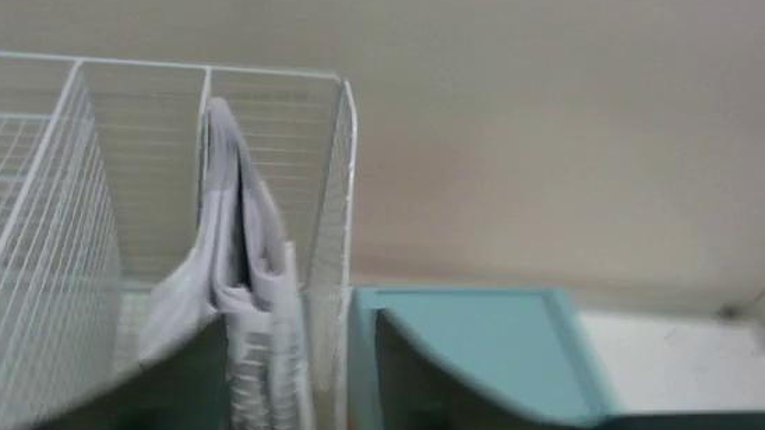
Input: I need to know whether the teal box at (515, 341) is less than 20 cm from the hand's fingertips. True or false?
Output: False
